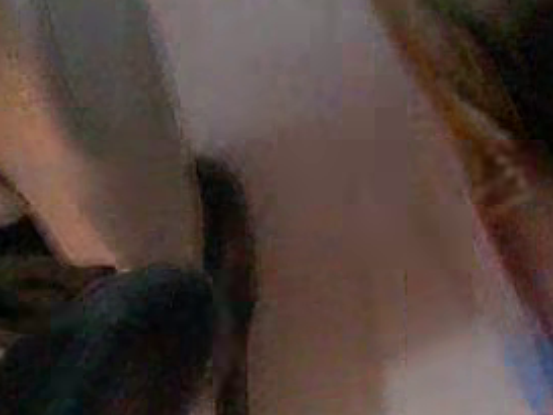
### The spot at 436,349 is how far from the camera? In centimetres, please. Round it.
About 52 centimetres.

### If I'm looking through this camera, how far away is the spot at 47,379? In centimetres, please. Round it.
Estimated at 7 centimetres.

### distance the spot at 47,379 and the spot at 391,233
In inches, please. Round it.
Roughly 19 inches in a straight line.

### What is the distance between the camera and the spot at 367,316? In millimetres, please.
Close to 526 millimetres.

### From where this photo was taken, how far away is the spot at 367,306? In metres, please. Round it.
0.53 metres.

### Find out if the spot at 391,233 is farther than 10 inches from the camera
yes

